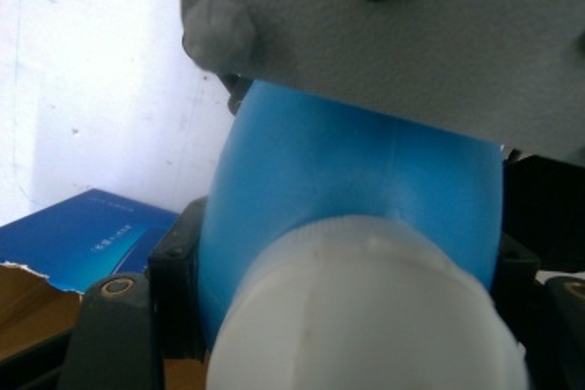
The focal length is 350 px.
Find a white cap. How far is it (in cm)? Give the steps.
Position in the image: (359, 312)
Endpoints: (234, 303), (491, 303)
Size in pixels = 491 - 234 = 257 px
True size ~ 4.6 cm
Depth = focal length * true size / size in pixels = 350 * 4.6 / 257 = 6.3 cm
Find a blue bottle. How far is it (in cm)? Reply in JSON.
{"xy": [324, 160], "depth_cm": 7.7}
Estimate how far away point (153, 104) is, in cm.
34.9
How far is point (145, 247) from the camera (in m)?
0.297
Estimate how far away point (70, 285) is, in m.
0.229
